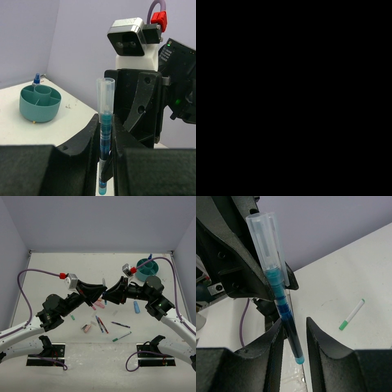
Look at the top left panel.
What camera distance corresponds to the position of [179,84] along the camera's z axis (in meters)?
0.26

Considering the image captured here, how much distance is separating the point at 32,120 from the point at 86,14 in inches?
21.10

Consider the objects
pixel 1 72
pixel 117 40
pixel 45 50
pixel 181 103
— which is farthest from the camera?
pixel 45 50

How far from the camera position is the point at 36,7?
72.4 centimetres

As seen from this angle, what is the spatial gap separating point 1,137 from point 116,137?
56.3 centimetres

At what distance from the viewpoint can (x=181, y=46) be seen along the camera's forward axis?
0.22 meters

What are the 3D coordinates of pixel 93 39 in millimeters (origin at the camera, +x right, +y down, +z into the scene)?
(-22, -286, 783)

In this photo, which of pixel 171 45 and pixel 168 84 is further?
pixel 171 45

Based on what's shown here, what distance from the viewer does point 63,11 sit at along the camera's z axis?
0.82 m

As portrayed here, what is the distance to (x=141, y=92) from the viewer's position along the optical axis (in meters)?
0.17

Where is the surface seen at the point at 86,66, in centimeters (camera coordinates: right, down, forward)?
(-6.2, -16.8, 84.5)

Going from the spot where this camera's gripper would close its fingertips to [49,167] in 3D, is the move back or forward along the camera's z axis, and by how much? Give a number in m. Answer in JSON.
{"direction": "back", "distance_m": 0.109}

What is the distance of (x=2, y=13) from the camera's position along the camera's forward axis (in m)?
0.62

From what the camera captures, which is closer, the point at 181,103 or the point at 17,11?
the point at 181,103

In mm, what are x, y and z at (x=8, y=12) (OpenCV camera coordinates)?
(-339, -324, 638)

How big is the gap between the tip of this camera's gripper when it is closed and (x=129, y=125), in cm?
3.3

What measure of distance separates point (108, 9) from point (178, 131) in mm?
639

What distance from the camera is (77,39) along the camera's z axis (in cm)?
82.5

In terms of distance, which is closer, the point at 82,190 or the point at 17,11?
the point at 82,190

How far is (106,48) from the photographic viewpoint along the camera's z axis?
0.76 meters

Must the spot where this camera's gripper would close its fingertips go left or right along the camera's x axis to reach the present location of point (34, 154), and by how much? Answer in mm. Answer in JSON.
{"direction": "left", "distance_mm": 20}

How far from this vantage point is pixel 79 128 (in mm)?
688

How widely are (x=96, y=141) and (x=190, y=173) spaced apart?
0.08 meters

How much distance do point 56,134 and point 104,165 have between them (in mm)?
505

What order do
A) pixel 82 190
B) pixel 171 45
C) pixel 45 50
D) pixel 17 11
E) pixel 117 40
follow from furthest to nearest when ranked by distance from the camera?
pixel 45 50
pixel 17 11
pixel 171 45
pixel 117 40
pixel 82 190

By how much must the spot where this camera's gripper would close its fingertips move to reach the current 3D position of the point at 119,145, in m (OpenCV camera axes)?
(0.004, -0.002, -0.069)

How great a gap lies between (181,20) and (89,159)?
0.68 m
